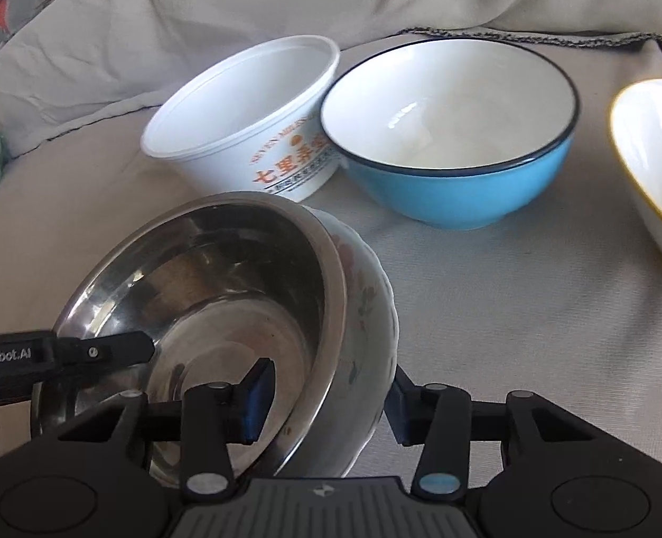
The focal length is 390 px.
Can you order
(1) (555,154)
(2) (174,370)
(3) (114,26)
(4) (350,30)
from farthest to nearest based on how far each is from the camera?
(3) (114,26) > (4) (350,30) > (2) (174,370) > (1) (555,154)

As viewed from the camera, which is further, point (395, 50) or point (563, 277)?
point (395, 50)

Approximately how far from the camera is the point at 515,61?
19.2 cm

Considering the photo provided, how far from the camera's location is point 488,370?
0.541 feet

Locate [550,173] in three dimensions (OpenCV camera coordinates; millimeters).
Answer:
(101, -44, 157)

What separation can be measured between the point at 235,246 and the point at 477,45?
19.3 centimetres

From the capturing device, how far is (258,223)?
6.17 inches

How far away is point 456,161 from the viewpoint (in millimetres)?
222

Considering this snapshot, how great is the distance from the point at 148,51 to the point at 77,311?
555 mm

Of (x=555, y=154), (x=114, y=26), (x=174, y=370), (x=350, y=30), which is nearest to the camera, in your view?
(x=555, y=154)

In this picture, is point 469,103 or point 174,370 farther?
point 469,103

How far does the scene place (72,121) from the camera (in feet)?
2.191

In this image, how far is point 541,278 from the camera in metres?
0.180

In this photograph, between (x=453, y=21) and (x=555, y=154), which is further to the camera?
(x=453, y=21)

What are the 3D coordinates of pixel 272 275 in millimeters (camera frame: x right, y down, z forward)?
(-24, 3, 163)

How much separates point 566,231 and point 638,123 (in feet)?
0.249

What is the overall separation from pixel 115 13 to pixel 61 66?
0.691 feet

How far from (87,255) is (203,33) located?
369 millimetres

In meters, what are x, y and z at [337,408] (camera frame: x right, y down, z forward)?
(0.002, 0.036, 0.098)

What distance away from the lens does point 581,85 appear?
0.858ft

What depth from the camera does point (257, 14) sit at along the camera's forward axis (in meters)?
0.442

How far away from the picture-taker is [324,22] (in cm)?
42.6

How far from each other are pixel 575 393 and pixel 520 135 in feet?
0.457
